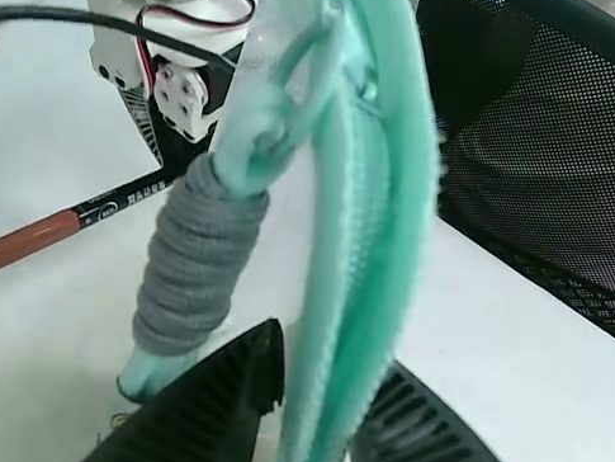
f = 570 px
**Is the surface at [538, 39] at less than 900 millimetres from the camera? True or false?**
True.

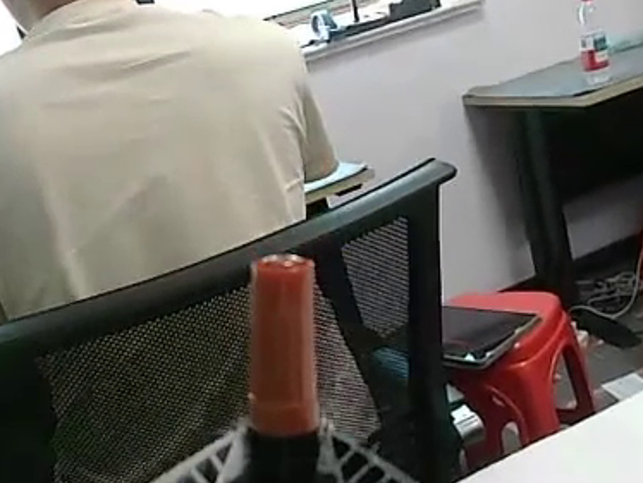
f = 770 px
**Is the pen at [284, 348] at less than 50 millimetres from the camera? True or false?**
False.

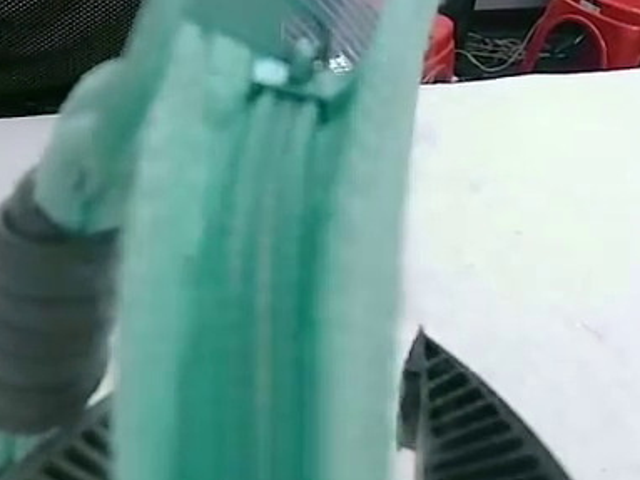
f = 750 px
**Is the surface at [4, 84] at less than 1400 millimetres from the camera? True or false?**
True.

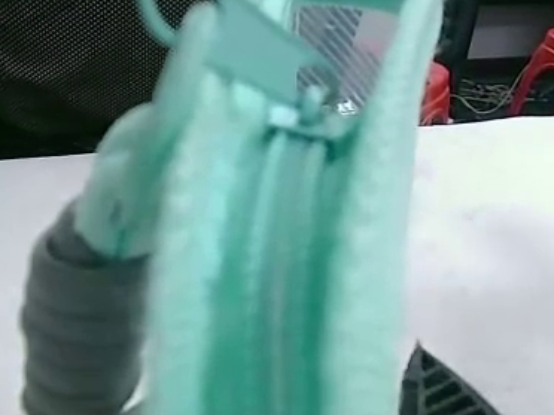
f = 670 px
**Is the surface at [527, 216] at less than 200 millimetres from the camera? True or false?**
False.

